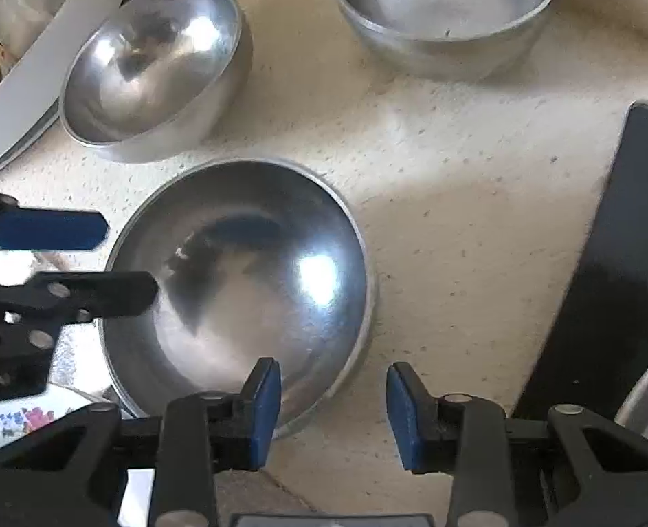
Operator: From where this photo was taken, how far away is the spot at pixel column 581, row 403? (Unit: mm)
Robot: 194 millimeters
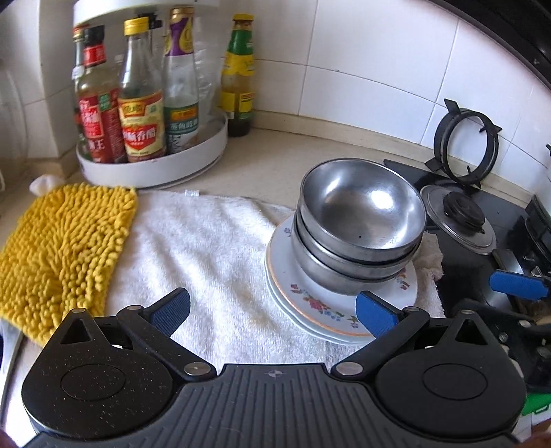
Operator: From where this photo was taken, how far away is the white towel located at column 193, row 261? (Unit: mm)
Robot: 274 millimeters
